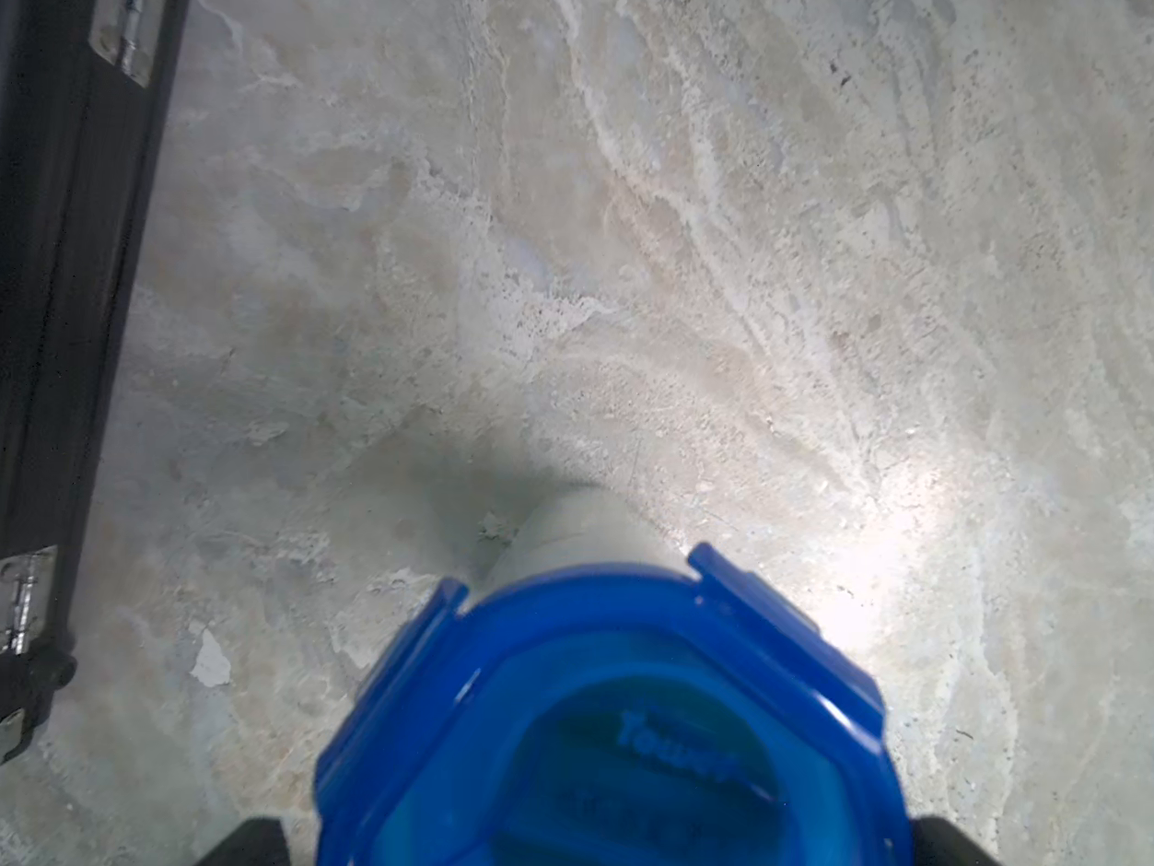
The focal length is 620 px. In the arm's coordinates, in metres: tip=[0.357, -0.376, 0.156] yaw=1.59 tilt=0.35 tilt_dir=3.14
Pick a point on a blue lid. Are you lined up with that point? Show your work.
Blue lid: pixel (731, 859)
Spot straight below the gripper: (586, 840)
Gap right in the image ≈ 0.021 m
Gap up in the image ≈ 0.000 m
Image right, in the arm's axes = (cos(yaw), sin(yaw)) = (cos(1.59), sin(1.59)) = (-0.019, 1.000)
Image up, in the arm's axes = (-sin(yaw), cos(yaw)) = (-1.000, -0.019)
Move = gap right · image right + gap up · image up = 0.021 · (-0.019, 1.000) + 0.000 · (-1.000, -0.019) = (0.000, 0.021) m
Goal = tip + move = (0.357, -0.376) + (0.000, 0.021) = (0.357, -0.355) m
Distance to move = √(0.000² + 0.021²) = 0.021 m
Lined up (within 0.02 m)? 0.021 ≥ 0.02, so no
